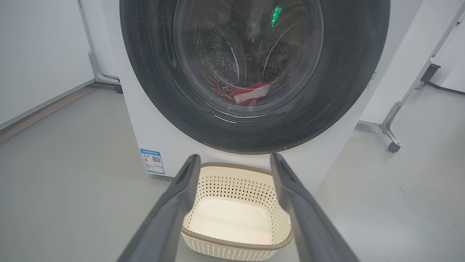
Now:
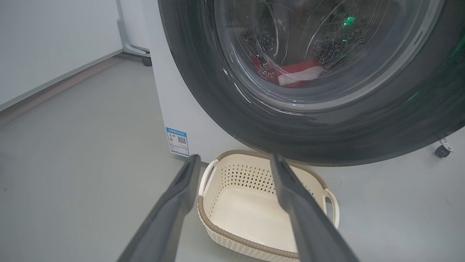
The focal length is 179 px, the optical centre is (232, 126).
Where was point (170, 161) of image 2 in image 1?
[146, 182]
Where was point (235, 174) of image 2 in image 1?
[209, 186]
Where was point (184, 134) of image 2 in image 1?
[158, 153]
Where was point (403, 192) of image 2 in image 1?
[363, 184]
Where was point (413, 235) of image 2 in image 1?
[375, 221]
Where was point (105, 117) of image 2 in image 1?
[80, 145]
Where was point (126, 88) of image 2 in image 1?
[100, 116]
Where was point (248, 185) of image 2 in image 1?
[223, 194]
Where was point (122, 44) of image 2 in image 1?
[94, 74]
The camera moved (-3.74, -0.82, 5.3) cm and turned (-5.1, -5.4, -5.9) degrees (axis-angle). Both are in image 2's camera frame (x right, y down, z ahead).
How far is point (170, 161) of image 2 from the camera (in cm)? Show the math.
Same point in image 1: (146, 182)
Lens distortion: small
With the camera's turn undone = (146, 182) rotated by (5.1, 5.4, 5.9) degrees = (163, 155)
Parallax in x = 163 − 170 = -7 px, too small to triangulate
Depth by eye ≈ 49.9 cm
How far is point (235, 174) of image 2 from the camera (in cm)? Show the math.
Same point in image 1: (209, 186)
Lens distortion: small
With the camera's turn undone = (209, 186) rotated by (5.1, 5.4, 5.9) degrees = (221, 167)
Parallax in x = 221 − 235 = -14 px
Pixels from centre = 221 − 232 = -11 px
Depth = (focal length × move right − pixels from centre × move ahead) ÷ parallax = (179 × (-3.74) − (-11) × 5.3) ÷ (-14) = (-669.46 − (-58.3)) ÷ (-14) = -611.16 ÷ (-14) = 43.7 cm
